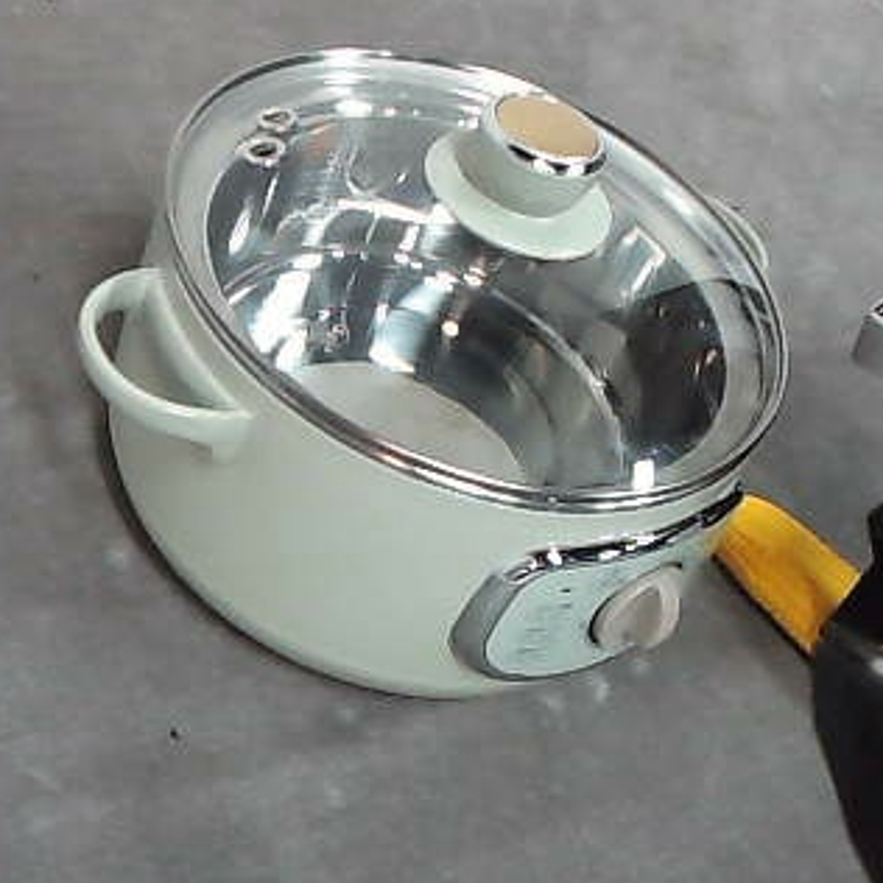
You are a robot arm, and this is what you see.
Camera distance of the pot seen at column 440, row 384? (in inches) Depth: 23.4 in.
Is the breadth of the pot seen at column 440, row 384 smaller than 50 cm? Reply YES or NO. YES
